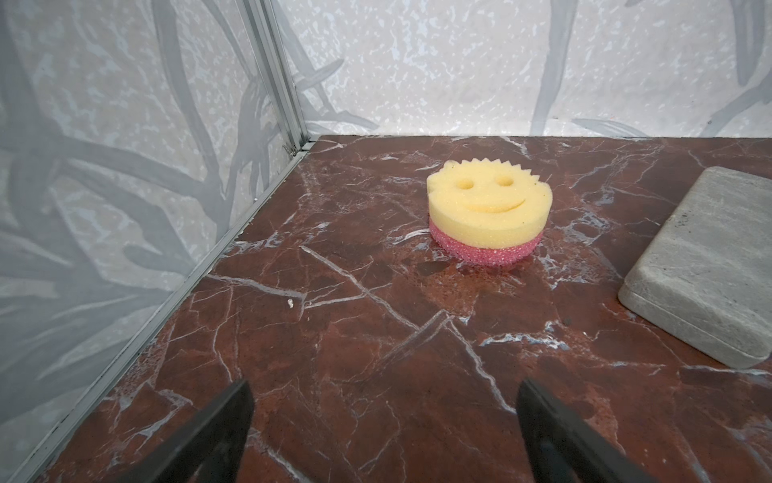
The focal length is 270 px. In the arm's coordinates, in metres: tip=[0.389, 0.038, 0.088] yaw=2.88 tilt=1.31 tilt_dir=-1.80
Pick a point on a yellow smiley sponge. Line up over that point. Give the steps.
Yellow smiley sponge: pixel (489, 202)
Spot straight below the gripper: (398, 457)
Offset right in the image ≈ 0.086 m
Offset up in the image ≈ 0.148 m
Image right, in the arm's axes = (cos(yaw), sin(yaw)) = (cos(2.88), sin(2.88)) = (-0.966, 0.259)
Image up, in the arm's axes = (-sin(yaw), cos(yaw)) = (-0.259, -0.966)
Move = offset right × image right + offset up × image up = 0.086 × (-0.966, 0.259) + 0.148 × (-0.259, -0.966) = (-0.121, -0.121) m
New position = tip + move = (0.389, 0.038) + (-0.121, -0.121) = (0.268, -0.083) m
Length of the move = √((-0.121)² + (-0.121)²) = 0.171 m
Lined up already (within 0.02 m)? 0.171 ≥ 0.02, so no
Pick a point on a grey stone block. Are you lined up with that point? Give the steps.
Grey stone block: pixel (698, 282)
Spot straight below the gripper: (398, 457)
Offset right in the image ≈ 0.183 m
Offset up in the image ≈ 0.064 m
Image right, in the arm's axes = (cos(yaw), sin(yaw)) = (cos(2.88), sin(2.88)) = (-0.966, 0.259)
Image up, in the arm's axes = (-sin(yaw), cos(yaw)) = (-0.259, -0.966)
Move = offset right × image right + offset up × image up = 0.183 × (-0.966, 0.259) + 0.064 × (-0.259, -0.966) = (-0.193, -0.014) m
New position = tip + move = (0.389, 0.038) + (-0.193, -0.014) = (0.196, 0.024) m
Length of the move = √((-0.193)² + (-0.014)²) = 0.194 m
Lined up (within 0.02 m)? 0.194 ≥ 0.02, so no
